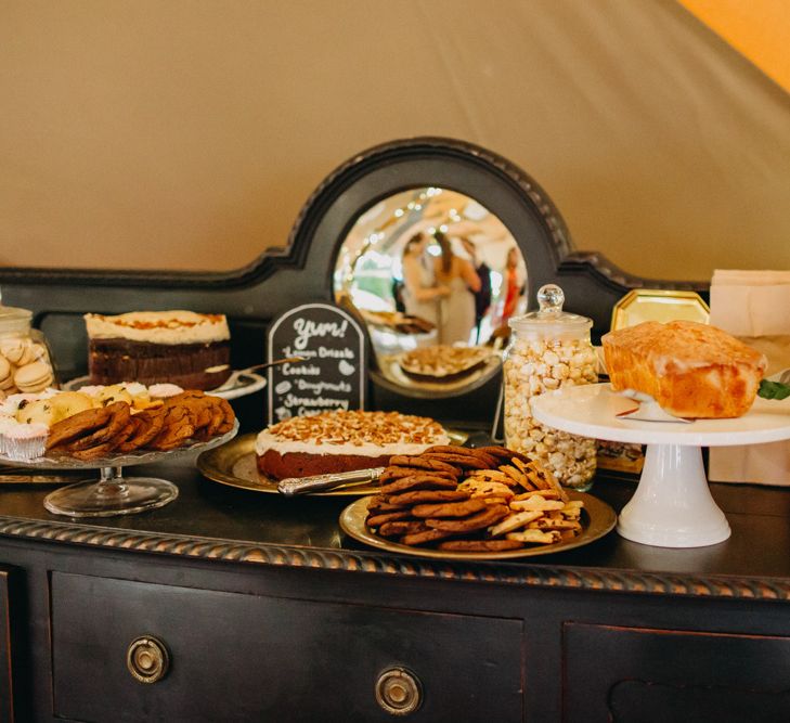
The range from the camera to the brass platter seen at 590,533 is six feet.
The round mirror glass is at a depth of eight feet.
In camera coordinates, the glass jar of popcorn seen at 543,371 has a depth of six feet.
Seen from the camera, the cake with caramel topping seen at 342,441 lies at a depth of seven feet.
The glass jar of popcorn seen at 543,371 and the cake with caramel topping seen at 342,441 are one foot apart.
